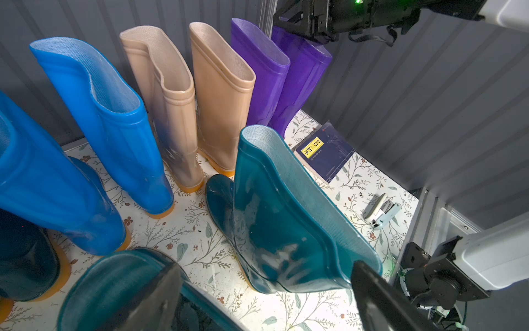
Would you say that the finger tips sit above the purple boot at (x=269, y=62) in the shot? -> No.
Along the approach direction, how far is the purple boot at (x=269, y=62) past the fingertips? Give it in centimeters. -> It's 27.4 centimeters.
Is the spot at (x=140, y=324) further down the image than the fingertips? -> Yes.
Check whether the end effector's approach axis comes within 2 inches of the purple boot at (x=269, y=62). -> No.
